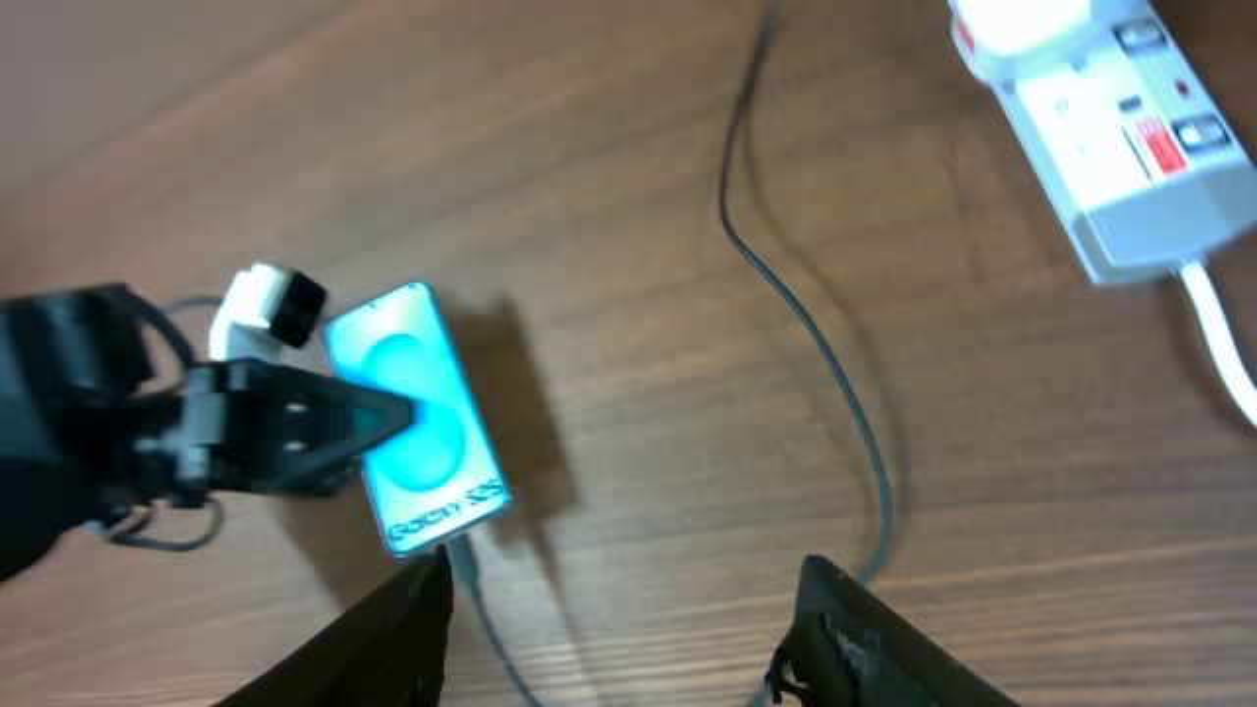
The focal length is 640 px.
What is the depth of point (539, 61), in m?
0.436
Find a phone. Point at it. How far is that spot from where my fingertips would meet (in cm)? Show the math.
Where the fingertips would meet: at (620, 586), depth ≈ 9.5 cm
Phone: at (435, 478), depth ≈ 33.6 cm
Forward = object depth - fingertip depth = 33.6 - 9.5 = 24.1 cm
Right of the fingertips ≈ -9.9 cm
Down from the fingertips ≈ 3.2 cm
Total distance = √(forward² + right² + down²) = √(24.1² + (-9.9)² + 3.2²) = 26.2 cm
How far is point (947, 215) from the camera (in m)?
0.317
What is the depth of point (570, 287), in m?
0.388
